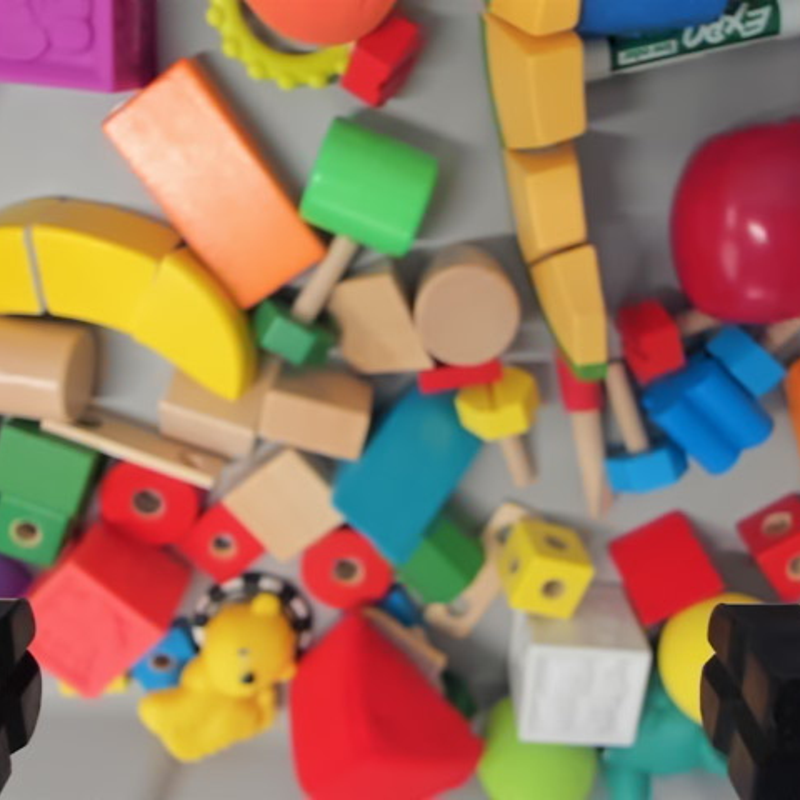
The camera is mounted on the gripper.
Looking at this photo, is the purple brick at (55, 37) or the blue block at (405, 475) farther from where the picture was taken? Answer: blue block
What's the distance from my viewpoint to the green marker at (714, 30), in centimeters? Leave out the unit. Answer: 33
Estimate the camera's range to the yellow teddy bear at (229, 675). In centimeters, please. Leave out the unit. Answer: 41
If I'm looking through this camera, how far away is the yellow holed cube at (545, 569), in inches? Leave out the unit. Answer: 15
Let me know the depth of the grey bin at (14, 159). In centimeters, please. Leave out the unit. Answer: 36
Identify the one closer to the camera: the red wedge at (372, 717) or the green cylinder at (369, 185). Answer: green cylinder
